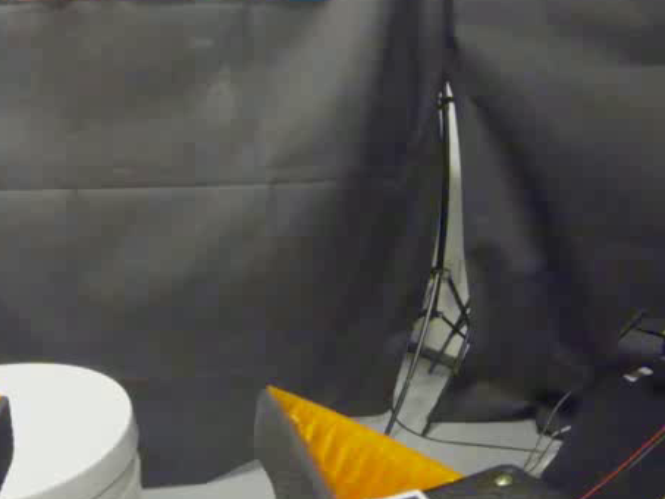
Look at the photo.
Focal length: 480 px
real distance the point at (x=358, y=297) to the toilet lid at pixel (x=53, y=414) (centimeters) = 81.0
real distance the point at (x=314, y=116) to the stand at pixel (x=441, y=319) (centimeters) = 75.9
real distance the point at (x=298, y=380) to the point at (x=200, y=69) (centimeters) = 80.3
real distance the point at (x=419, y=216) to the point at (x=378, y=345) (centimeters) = 37.3
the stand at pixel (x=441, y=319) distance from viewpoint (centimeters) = 138.3
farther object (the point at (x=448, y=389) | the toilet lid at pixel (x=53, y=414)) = point at (x=448, y=389)
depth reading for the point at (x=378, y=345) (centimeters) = 120.5
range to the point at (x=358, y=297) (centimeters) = 113.7
